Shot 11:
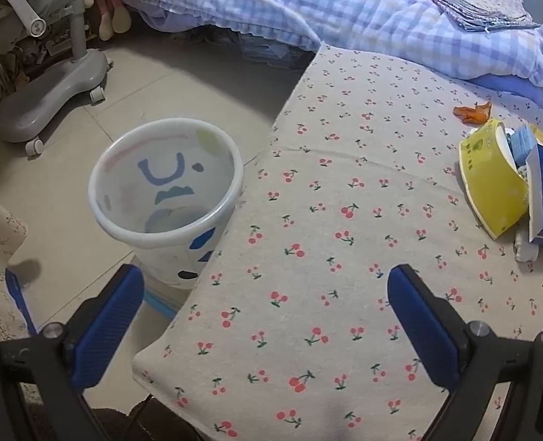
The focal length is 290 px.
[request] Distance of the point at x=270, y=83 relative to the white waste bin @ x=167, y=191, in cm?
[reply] 68.1cm
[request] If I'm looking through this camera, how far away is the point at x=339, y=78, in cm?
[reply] 41.8cm
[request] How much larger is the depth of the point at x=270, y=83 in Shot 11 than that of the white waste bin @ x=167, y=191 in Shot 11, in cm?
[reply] 49.8cm
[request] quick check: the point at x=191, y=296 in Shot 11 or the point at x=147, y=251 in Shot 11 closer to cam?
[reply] The point at x=191, y=296 in Shot 11
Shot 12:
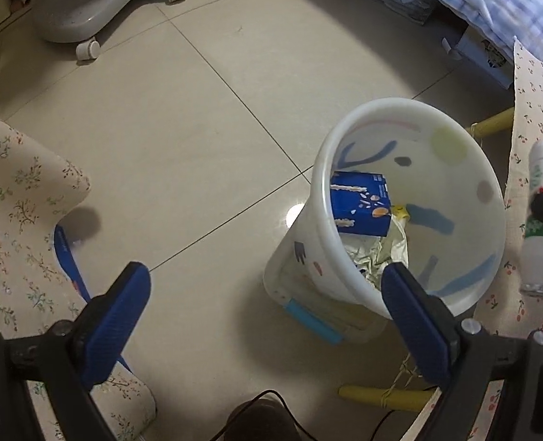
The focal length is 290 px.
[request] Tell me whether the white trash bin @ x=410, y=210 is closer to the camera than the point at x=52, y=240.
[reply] Yes
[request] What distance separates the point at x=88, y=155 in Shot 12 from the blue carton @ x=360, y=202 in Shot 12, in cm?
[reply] 54.5cm
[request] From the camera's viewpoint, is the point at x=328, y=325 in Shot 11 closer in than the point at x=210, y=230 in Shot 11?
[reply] Yes
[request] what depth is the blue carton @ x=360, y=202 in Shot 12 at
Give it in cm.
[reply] 25.3cm
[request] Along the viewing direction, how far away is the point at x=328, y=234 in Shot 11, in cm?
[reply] 25.7cm
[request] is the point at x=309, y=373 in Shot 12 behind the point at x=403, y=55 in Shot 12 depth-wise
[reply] No
